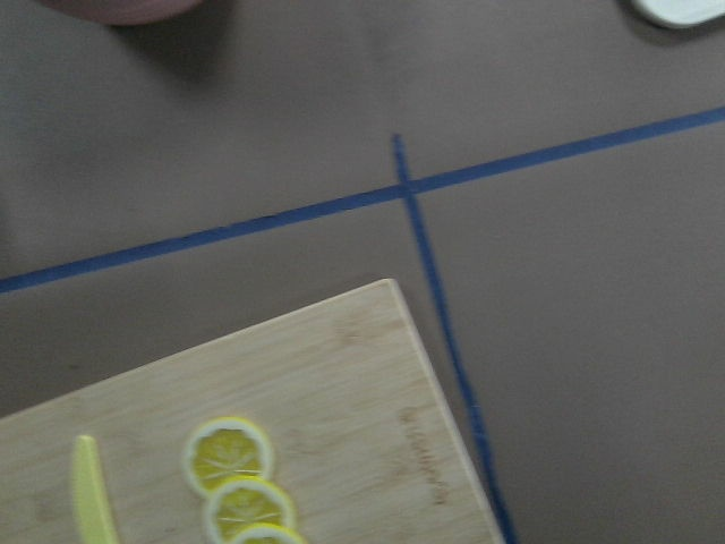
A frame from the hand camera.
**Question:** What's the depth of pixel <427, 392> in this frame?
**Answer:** 35.8 cm

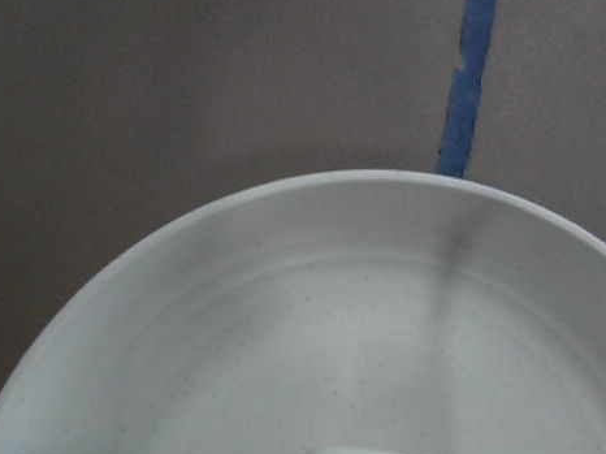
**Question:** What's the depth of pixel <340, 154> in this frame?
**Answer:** 18.3 cm

